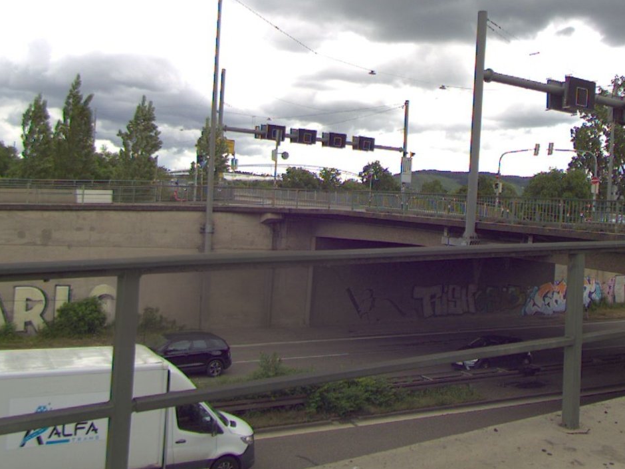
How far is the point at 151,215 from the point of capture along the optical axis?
112 feet

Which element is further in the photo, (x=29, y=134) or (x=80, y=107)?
(x=80, y=107)

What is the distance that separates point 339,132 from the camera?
5909cm

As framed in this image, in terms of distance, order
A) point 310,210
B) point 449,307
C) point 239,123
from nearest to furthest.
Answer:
point 310,210, point 449,307, point 239,123

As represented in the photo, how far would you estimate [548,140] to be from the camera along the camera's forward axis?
56.1m

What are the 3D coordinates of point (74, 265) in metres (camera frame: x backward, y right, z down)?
(-32.34, -11.66, 1.42)

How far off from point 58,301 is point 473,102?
21301 millimetres

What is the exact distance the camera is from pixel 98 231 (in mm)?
32836

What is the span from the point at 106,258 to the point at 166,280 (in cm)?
333

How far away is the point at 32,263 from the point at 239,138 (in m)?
25.4

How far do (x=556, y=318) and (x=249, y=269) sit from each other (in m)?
22.6

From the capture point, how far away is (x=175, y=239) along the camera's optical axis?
34.8m

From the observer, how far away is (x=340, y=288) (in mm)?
39824

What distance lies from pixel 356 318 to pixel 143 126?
1918cm

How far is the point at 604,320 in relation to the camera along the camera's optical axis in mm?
45224

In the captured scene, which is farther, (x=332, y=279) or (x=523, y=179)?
(x=523, y=179)

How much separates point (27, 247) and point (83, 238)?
256cm

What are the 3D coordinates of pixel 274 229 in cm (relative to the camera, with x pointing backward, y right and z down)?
(-3764, -218, -27)

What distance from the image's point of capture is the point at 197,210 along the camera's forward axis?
35.3 m

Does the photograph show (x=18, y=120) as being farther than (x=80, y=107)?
No

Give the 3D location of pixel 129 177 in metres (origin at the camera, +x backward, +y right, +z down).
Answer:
(-43.55, -12.16, -3.66)

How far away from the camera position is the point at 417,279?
43026 millimetres

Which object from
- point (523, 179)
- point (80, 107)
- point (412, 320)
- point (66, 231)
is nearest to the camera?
point (66, 231)
